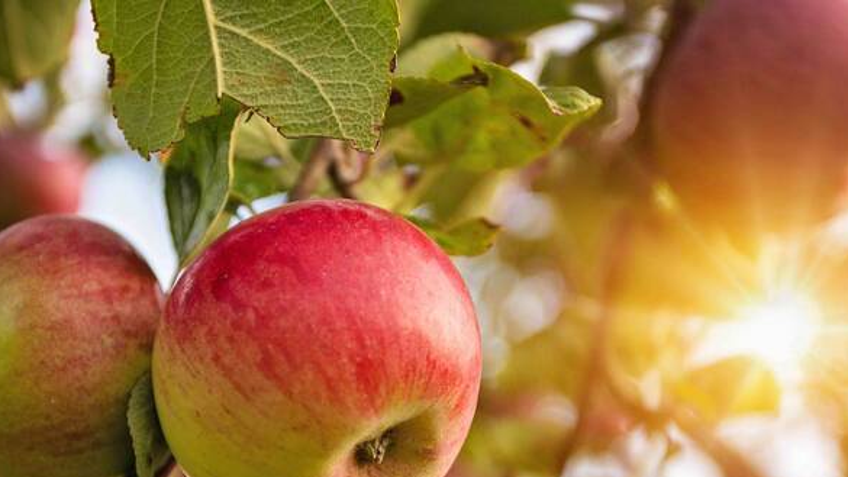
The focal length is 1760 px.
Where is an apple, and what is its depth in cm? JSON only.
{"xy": [319, 368], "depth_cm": 42.8}
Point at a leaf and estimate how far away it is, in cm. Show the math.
Position in the image: (492, 118)
Opposite edges: (408, 129), (599, 105)
Size in pixels = sqrt((599 - 408)**2 + (129 - 105)**2) = 193 px
True size ~ 5.3 cm
Depth = focal length * true size / size in pixels = 1760 * 5.3 / 193 = 48.3 cm
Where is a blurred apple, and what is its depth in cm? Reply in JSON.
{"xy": [16, 180], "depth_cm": 84.3}
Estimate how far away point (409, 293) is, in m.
0.43
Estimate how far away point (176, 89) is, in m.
0.44
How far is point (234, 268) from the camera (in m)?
0.44
